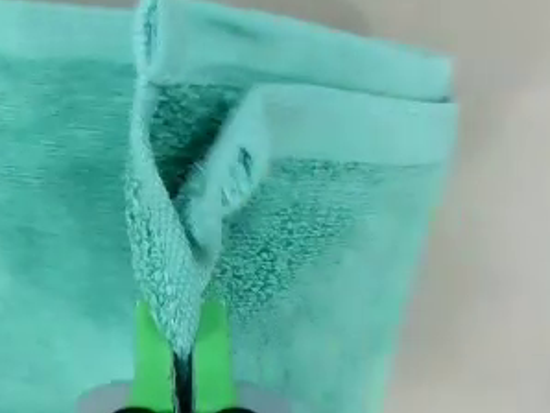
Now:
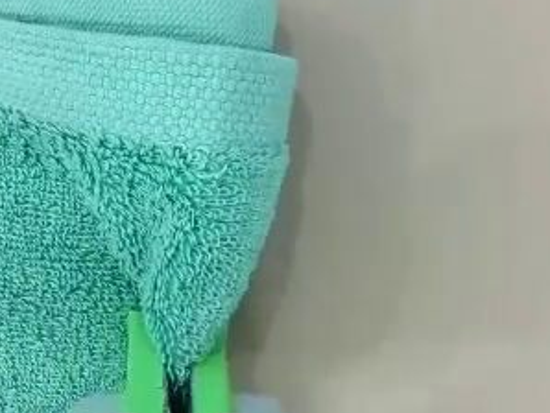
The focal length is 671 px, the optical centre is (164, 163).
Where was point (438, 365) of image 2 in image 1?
[427, 266]
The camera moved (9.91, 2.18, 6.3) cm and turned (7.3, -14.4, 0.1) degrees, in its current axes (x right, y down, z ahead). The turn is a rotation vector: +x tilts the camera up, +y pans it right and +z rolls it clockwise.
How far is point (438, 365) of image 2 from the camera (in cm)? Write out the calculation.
Match in image 1: (427, 266)
Lens distortion: too large to triangulate
Estimated depth ≈ 15.2 cm
